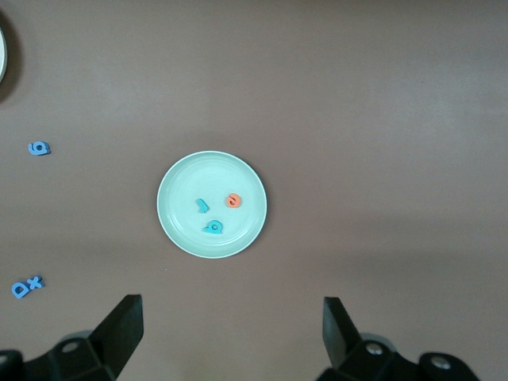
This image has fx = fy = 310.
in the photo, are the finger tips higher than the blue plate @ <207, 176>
no
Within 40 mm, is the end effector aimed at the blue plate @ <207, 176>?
no
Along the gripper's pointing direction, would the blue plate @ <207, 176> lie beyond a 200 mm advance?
yes
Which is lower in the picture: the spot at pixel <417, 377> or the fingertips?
the spot at pixel <417, 377>
